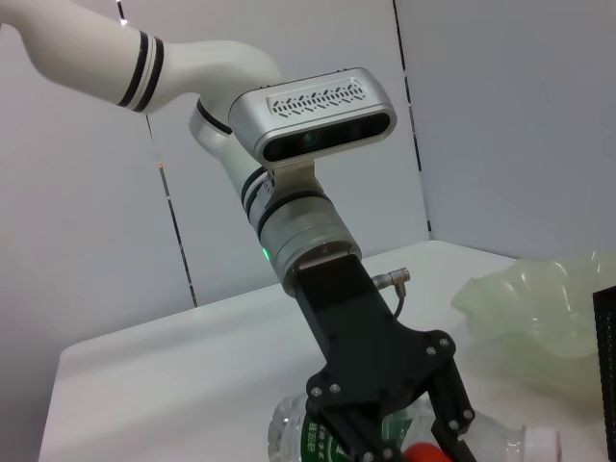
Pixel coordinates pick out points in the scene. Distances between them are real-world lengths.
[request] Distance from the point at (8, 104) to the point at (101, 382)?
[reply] around 15.7 inches
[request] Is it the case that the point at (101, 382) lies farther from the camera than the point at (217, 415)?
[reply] yes
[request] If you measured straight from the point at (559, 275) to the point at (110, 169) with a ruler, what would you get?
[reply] around 23.8 inches
